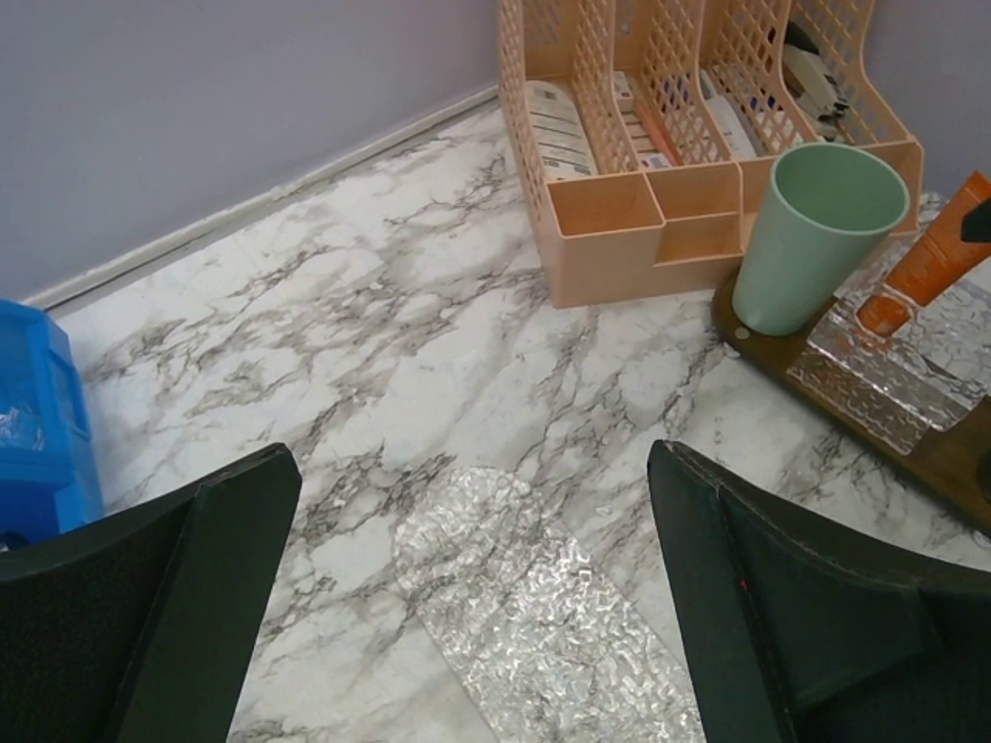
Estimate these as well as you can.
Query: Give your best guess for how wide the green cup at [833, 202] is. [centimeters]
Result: Approx. 7.8 cm.
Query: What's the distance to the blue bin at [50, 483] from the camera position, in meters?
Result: Approx. 0.383 m.
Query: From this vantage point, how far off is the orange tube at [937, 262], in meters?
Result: Approx. 0.383 m.
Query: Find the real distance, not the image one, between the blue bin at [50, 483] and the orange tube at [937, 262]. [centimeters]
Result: Approx. 58.3 cm.
